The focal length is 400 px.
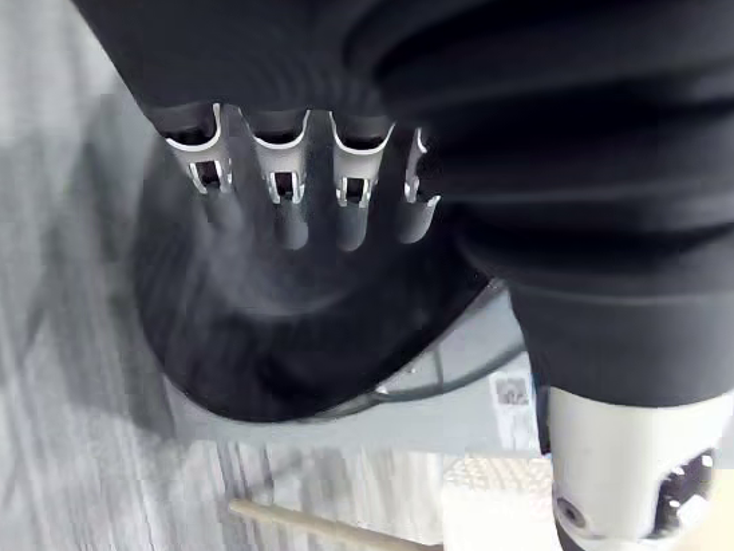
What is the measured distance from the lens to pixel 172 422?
1.919 feet

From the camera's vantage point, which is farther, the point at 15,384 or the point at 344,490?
the point at 344,490

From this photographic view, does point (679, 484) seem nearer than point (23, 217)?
Yes

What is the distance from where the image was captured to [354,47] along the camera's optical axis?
0.203 ft

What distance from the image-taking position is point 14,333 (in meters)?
0.485

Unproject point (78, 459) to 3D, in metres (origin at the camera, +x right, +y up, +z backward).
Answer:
(-0.361, -0.229, -0.490)

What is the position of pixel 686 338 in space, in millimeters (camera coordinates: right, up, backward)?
(49, -10, -61)

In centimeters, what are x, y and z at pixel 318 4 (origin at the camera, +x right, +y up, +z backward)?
(-0.7, 3.6, -5.6)

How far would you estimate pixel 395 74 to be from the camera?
61mm

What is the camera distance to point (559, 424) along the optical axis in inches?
3.49

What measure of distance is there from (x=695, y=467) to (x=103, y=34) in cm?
13.9

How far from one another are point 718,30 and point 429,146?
38 millimetres

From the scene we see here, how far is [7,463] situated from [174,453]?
0.189m

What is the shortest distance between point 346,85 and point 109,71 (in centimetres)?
79.9

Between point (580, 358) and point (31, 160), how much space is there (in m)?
0.715

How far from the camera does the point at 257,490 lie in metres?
0.651

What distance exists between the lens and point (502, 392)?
0.913 ft

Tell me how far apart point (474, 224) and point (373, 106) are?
0.027 m

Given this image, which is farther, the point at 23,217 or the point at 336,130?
the point at 23,217

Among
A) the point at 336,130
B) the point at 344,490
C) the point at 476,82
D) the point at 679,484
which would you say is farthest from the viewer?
the point at 344,490

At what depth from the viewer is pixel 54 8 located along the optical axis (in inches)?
25.09

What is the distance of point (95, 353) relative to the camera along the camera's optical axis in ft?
1.783

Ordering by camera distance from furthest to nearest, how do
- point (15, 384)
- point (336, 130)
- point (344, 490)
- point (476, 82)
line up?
point (344, 490), point (15, 384), point (336, 130), point (476, 82)
